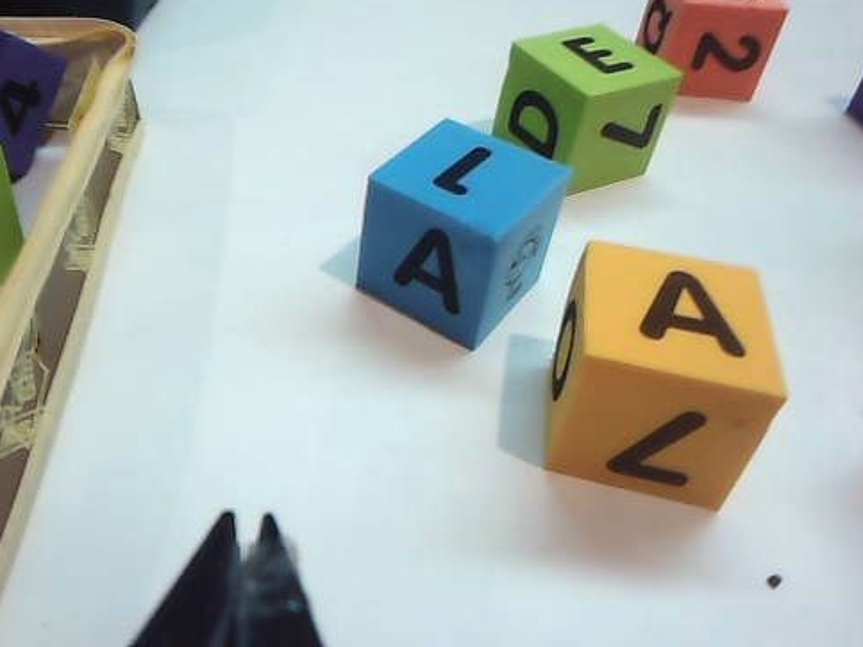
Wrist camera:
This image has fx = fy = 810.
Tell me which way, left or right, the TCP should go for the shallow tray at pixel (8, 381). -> Left, judging by the image.
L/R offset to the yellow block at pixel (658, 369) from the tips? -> Around 9.4 centimeters right.
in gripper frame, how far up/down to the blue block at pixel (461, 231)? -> It's 4.7 centimeters down.
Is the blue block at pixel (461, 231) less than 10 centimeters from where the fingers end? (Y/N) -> N
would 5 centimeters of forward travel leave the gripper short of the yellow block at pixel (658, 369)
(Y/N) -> Y
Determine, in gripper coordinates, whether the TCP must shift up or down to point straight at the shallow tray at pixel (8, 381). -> It's down in the gripper's frame.
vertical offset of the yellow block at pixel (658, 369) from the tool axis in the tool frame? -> It's 5.5 centimeters down in the gripper's frame.
